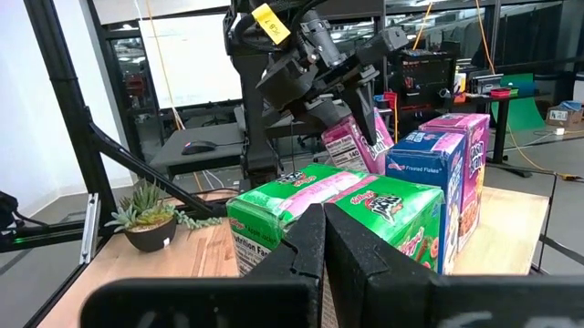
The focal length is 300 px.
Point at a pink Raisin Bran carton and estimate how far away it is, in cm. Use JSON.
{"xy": [358, 156], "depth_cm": 32.7}
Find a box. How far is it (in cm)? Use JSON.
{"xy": [424, 160], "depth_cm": 19.3}
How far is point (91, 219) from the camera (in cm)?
64.1
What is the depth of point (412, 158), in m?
0.197
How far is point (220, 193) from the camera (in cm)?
87.2
